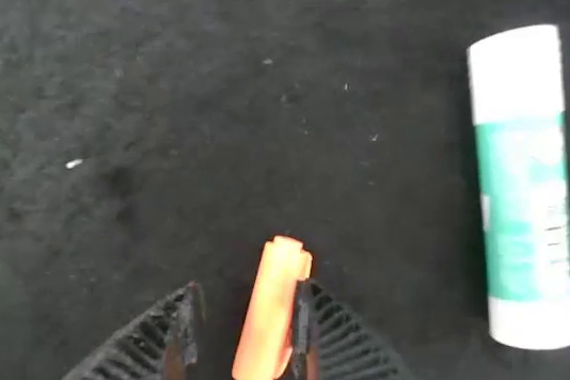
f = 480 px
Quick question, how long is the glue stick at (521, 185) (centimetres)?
8 centimetres, roughly.
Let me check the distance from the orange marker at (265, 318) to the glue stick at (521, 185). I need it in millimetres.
About 76 millimetres.
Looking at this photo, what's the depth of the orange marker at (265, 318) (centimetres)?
The orange marker at (265, 318) sits about 13 centimetres away.
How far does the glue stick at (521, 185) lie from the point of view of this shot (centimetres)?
13 centimetres, roughly.
